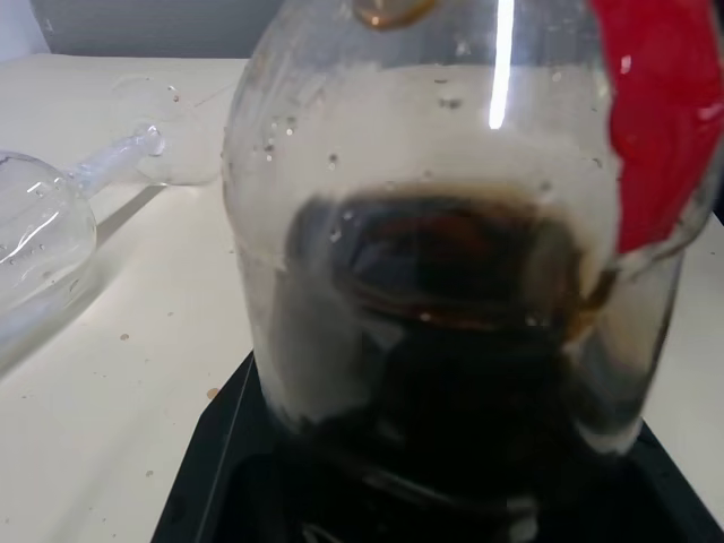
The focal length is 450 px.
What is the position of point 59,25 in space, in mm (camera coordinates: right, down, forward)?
(-528, -411, 762)

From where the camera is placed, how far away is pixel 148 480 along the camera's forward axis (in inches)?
5.81

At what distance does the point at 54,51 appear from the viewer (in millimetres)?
792

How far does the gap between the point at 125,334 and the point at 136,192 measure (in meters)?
0.14

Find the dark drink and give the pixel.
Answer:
(454, 373)

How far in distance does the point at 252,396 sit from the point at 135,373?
139mm

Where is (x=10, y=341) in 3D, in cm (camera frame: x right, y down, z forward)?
(-16.1, 3.4, 19.9)

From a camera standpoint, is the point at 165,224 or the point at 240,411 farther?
the point at 165,224

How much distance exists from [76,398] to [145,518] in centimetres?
6.4

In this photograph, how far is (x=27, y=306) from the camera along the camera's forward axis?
0.668 ft

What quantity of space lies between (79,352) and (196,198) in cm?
12.6

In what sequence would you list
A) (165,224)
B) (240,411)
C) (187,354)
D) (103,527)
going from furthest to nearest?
(165,224) > (187,354) > (103,527) > (240,411)

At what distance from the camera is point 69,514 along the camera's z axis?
5.50 inches

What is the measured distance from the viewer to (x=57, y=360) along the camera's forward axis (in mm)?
190

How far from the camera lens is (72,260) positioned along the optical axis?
0.22 m

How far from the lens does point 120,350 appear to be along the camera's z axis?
0.635 ft

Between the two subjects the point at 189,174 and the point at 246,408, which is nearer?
the point at 246,408

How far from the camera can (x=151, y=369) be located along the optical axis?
185mm
